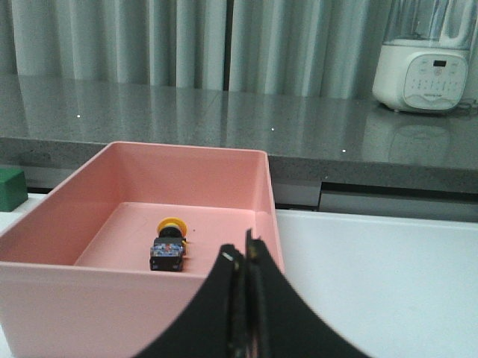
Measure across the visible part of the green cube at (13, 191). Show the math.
Physical size ≈ 6.2 cm
Opposite edges: (13, 168), (13, 209)
Size in the image = 209 − 168 = 41 px
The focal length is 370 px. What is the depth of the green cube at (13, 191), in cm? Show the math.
Distance = focal length × physical size ÷ size in the image = 370 × 6.2 ÷ 41 = 56.0 cm
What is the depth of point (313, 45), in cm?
110.9
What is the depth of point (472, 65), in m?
1.056
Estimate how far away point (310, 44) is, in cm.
111.4
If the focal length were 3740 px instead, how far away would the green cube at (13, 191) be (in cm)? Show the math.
Distance = focal length × physical size ÷ size in the image = 3740 × 6.2 ÷ 41 = 565.6 cm
